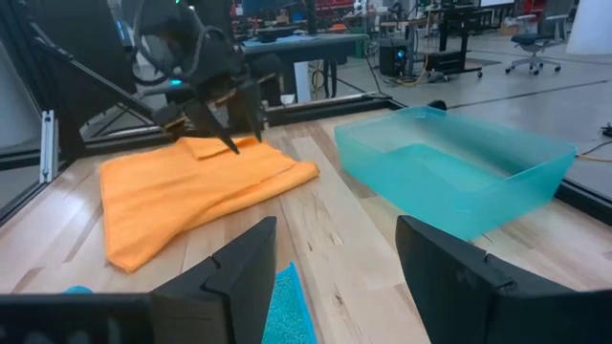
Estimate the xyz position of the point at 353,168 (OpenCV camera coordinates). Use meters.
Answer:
(0.070, -0.008, 0.473)

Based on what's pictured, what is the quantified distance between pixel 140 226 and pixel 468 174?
45.2cm

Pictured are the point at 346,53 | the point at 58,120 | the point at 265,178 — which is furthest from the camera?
the point at 346,53

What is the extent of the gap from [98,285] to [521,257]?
42.7cm

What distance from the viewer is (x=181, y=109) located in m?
0.398

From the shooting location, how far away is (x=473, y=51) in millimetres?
5480

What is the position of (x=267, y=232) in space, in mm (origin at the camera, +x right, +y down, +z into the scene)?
(-11, 17, 88)

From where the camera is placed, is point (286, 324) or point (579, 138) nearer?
point (286, 324)

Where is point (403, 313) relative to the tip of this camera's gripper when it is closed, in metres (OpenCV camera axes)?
(0.069, 0.098, 0.148)

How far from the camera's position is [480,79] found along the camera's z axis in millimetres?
4405

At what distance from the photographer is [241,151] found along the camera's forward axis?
552 mm

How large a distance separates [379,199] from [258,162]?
211 millimetres

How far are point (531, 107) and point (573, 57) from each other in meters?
2.557

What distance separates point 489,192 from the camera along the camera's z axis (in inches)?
11.50

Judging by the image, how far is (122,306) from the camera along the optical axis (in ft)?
0.112

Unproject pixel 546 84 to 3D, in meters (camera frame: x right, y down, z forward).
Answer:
(3.041, -1.138, 3.897)

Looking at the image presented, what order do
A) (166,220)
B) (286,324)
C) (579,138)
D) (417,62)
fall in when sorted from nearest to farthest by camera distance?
(286,324) → (166,220) → (579,138) → (417,62)

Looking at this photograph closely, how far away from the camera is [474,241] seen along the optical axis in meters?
0.325

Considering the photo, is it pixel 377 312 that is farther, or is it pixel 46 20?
pixel 46 20

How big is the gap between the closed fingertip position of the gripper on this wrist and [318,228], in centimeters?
26.5

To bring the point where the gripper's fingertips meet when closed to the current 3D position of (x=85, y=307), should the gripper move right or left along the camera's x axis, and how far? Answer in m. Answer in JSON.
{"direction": "left", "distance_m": 0.035}

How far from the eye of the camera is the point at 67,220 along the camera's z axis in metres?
0.441

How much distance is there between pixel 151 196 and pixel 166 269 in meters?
0.136

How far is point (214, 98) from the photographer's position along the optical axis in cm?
41.3

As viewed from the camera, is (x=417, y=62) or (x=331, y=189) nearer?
(x=331, y=189)

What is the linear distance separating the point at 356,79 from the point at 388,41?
29.04 inches

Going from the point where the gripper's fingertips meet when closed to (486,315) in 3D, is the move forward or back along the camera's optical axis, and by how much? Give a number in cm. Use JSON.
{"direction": "back", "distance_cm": 4.7}
